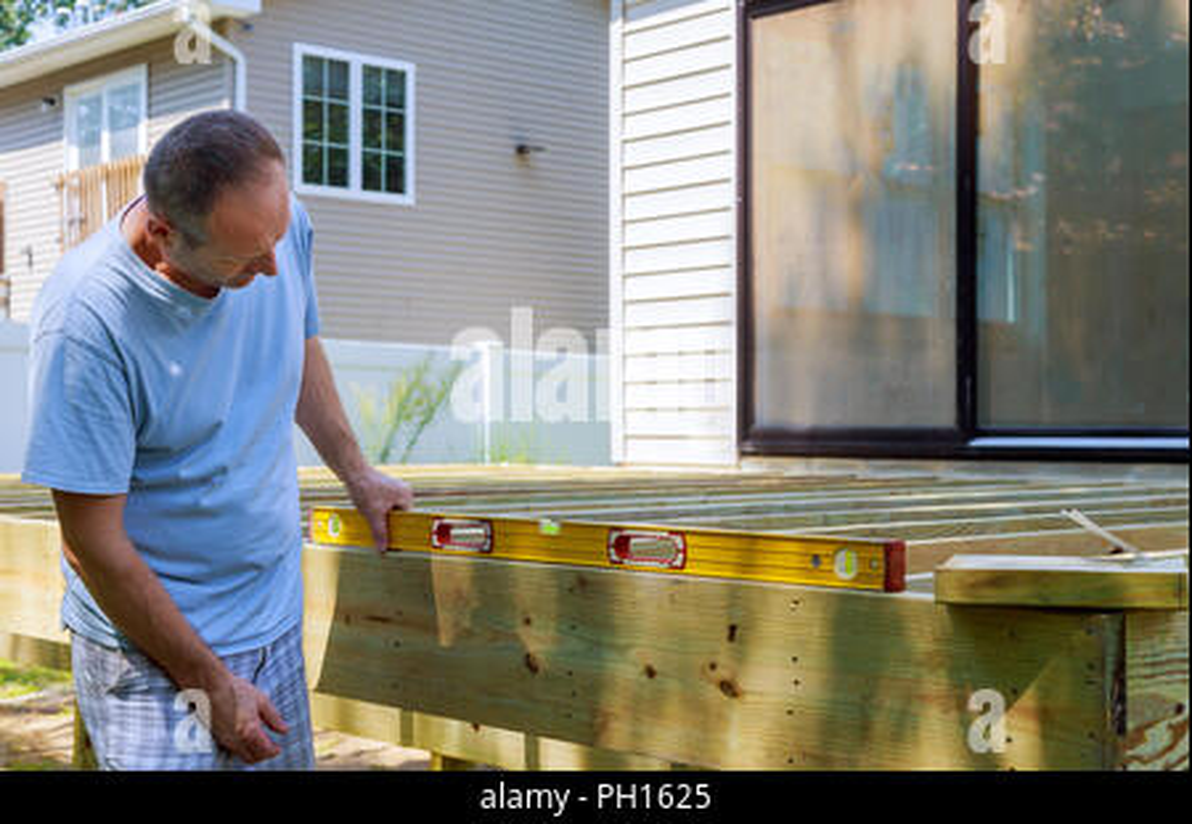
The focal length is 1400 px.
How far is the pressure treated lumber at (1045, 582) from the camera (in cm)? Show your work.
Endpoints: (933, 582), (1188, 582)
Actual size ≈ 38.7 cm
Size in pixels = 1188 - 933 = 255 px
Distance from the camera = focal length · actual size / size in pixels = 1400 · 38.7 / 255 = 212.5 cm
